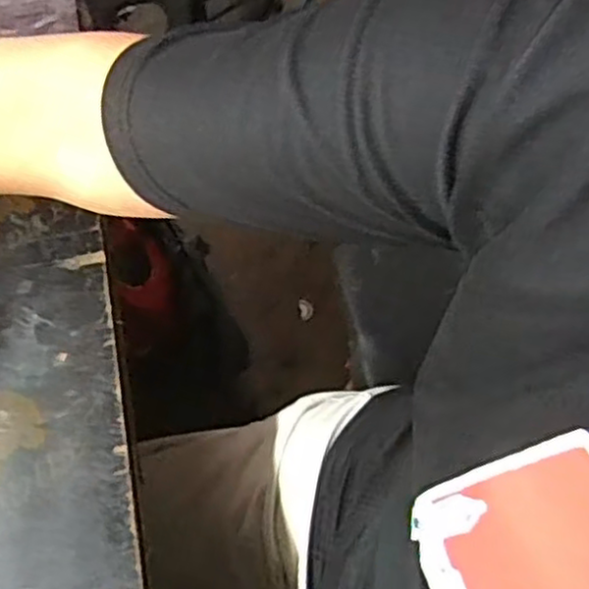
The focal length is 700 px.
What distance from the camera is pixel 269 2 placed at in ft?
5.390

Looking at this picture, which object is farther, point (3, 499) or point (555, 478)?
point (3, 499)

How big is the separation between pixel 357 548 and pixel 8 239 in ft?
0.972

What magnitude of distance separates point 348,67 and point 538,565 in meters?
0.170

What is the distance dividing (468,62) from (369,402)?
424 millimetres

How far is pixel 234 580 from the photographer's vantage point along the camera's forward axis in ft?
1.938

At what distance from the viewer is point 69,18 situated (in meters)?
0.581

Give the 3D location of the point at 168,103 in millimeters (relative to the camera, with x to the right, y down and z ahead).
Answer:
(-50, -75, 264)

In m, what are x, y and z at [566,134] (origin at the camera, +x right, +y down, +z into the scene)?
(0.066, -0.041, 0.182)

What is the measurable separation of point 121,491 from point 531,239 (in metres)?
0.287

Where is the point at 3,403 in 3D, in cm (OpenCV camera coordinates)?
(-17.7, 6.4, 42.0)

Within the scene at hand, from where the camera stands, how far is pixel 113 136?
11.56 inches

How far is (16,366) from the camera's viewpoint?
43.0cm

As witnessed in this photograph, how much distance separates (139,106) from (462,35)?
0.452 feet

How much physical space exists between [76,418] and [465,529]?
23.6 centimetres

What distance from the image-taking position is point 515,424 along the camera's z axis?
0.821 ft

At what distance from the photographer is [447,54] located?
7.71 inches

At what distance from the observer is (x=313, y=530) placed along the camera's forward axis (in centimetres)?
54.5

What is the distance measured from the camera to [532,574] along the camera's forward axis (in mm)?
256
